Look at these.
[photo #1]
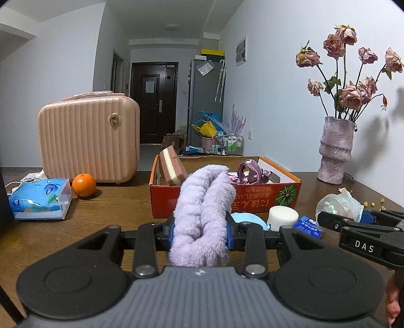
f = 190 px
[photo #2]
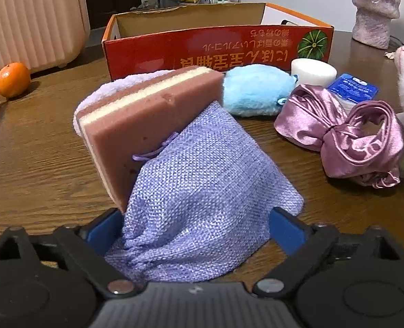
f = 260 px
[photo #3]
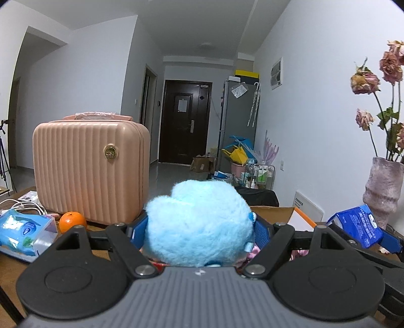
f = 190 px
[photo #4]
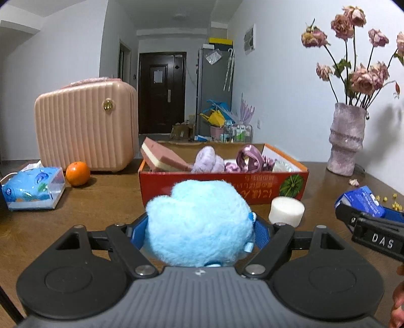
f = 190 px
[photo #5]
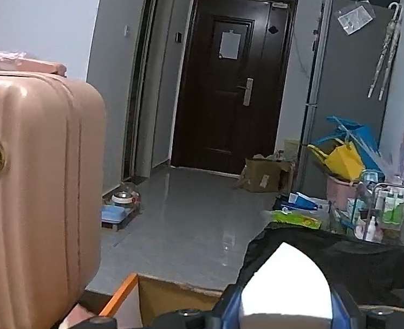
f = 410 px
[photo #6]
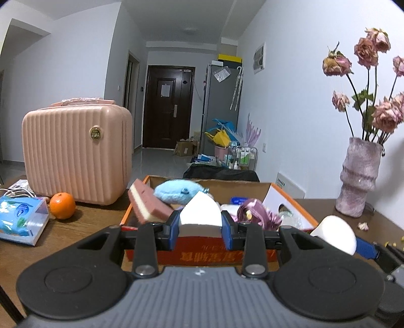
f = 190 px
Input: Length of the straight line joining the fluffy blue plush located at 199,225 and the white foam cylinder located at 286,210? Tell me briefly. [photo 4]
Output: I get 218 mm.
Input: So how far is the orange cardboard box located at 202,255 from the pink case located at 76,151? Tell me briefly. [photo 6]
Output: roughly 339 mm
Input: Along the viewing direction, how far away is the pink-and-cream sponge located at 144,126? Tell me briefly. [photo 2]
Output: Roughly 147 mm.
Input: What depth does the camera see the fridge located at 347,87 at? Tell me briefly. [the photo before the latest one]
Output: The camera is 2707 mm from the fridge located at 347,87.
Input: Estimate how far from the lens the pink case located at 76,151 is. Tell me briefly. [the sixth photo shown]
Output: Maybe 354 mm.
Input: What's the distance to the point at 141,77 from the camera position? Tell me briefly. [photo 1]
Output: 4235 mm, roughly.
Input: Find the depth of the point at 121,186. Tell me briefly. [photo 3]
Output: That's 355 mm.
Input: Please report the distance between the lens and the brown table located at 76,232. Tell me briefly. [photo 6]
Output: Estimated at 300 mm.
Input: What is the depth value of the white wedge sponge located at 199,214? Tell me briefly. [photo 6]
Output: Approximately 128 mm.
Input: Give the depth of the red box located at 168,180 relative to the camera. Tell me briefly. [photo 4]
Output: Roughly 313 mm from the viewpoint.
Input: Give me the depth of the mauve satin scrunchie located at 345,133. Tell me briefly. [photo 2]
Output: Roughly 170 mm from the viewpoint.
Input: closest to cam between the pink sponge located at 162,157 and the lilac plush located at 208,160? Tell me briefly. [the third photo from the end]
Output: Looks like the pink sponge.
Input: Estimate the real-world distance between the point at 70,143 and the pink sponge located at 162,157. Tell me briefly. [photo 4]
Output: Roughly 307 mm in a straight line.
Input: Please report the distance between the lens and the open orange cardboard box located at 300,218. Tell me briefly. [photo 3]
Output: Its depth is about 402 mm.
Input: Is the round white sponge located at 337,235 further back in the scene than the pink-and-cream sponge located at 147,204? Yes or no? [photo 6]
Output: No
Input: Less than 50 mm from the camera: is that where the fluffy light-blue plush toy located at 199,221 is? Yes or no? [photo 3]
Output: No
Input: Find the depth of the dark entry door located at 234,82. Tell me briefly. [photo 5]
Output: Estimated at 4631 mm.
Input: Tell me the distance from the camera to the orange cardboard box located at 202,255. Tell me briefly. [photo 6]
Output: Estimated at 266 mm.
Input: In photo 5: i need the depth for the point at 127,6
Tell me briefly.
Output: That's 2951 mm.
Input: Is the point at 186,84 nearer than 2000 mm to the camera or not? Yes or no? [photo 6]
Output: No
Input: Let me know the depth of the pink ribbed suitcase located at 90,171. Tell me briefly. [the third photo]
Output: It's 347 mm away.
